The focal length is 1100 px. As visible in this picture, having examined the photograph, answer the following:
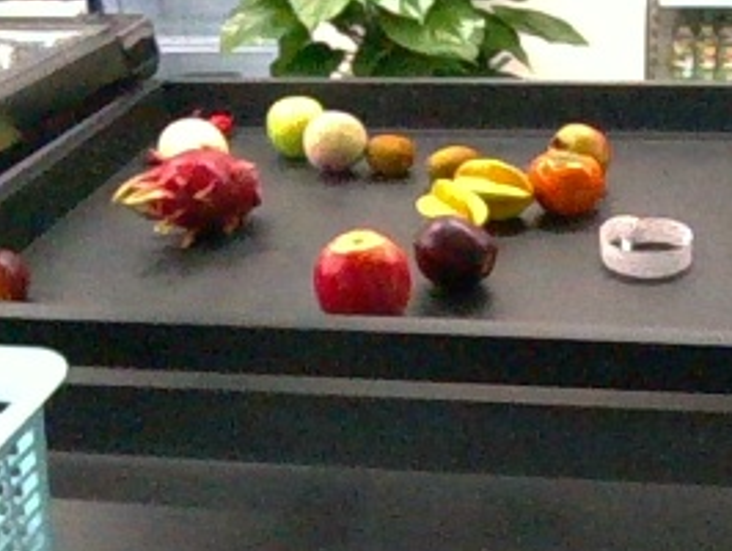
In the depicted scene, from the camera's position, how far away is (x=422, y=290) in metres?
1.117

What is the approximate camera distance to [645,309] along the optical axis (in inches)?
40.85

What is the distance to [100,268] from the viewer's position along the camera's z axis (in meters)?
1.223

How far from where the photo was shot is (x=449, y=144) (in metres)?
1.475

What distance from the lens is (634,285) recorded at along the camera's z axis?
3.556 feet

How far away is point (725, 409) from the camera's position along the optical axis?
778 mm

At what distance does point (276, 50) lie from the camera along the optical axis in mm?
2337

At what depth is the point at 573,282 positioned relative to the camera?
1.102 meters

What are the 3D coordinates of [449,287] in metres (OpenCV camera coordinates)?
(0.087, 0.013, 1.119)

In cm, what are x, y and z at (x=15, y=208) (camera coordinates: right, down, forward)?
(-37.6, -7.0, 127.7)

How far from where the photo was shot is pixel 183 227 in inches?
48.95

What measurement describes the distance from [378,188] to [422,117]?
0.750 ft

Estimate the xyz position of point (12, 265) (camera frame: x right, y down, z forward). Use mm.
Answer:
(-346, -7, 1160)

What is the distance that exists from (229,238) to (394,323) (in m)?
0.396
